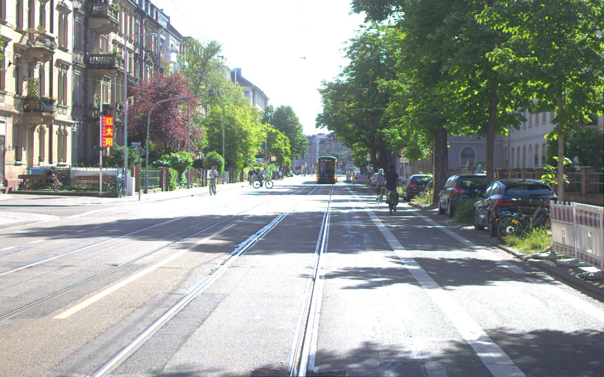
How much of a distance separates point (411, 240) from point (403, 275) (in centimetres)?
827

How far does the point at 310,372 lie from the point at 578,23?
1540 centimetres

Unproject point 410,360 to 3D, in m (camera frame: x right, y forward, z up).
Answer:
(0.90, 8.84, -1.43)

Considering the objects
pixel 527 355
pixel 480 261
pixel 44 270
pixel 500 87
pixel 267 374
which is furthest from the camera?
pixel 500 87

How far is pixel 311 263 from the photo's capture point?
57.5 ft

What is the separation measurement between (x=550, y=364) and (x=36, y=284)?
7602 mm

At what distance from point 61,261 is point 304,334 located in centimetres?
844

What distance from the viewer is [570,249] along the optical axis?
20147 mm

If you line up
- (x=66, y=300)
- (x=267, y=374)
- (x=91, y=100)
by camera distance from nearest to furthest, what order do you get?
(x=267, y=374) < (x=66, y=300) < (x=91, y=100)

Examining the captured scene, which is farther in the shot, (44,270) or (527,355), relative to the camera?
(44,270)

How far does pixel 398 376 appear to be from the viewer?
26.7ft

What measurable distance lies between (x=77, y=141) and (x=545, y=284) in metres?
56.7

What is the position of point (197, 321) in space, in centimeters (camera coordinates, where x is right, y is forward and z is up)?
(-103, 1088, -138)

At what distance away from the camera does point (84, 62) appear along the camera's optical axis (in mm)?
71025

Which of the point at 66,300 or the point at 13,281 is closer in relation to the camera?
the point at 66,300

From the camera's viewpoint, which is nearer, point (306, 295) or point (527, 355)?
point (527, 355)

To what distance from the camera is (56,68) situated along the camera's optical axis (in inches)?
2545

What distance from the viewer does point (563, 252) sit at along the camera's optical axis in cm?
2066

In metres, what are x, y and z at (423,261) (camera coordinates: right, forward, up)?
(2.13, 18.58, -1.32)

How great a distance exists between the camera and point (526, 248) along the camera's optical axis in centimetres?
2256

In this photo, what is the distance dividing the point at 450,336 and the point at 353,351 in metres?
1.38

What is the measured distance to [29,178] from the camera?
58864mm

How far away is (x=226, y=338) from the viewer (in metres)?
9.73
